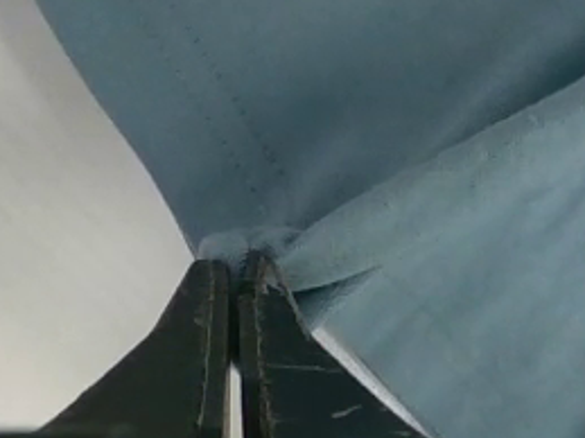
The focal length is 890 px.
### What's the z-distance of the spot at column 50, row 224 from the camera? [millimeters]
Looks like 227 mm.

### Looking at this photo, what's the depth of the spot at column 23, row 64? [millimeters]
204 mm, roughly.

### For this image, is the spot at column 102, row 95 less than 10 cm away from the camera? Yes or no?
no

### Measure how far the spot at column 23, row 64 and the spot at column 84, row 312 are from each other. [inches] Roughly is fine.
Roughly 3 in.

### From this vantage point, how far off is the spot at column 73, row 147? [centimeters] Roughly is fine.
About 22 cm from the camera.

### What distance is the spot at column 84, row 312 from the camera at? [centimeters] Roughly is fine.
24 cm or so.

